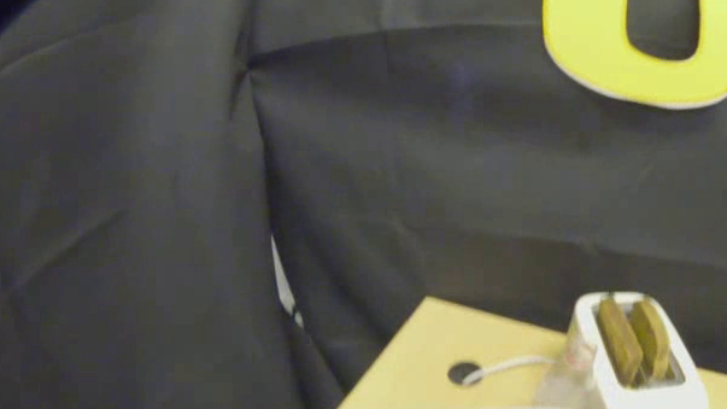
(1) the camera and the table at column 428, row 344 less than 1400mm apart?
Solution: yes
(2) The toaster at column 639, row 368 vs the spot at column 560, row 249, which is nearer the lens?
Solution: the toaster at column 639, row 368
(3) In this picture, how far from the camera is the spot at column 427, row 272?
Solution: 754mm
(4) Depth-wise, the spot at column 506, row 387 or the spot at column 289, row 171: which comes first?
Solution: the spot at column 506, row 387
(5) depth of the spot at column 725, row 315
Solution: 445mm
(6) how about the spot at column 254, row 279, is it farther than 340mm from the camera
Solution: yes
